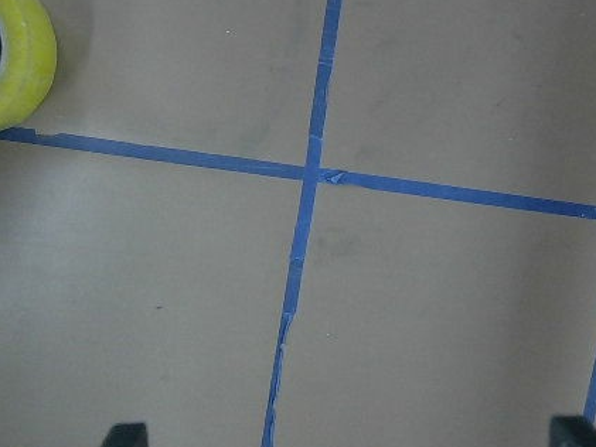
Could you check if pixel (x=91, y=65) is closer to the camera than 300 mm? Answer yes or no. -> no
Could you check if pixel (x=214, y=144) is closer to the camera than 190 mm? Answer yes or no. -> no
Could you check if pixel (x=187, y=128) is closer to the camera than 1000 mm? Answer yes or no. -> yes
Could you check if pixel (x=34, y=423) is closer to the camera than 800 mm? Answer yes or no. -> yes
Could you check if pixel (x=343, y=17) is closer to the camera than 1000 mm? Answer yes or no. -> yes
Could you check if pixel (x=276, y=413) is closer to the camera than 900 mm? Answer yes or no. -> yes
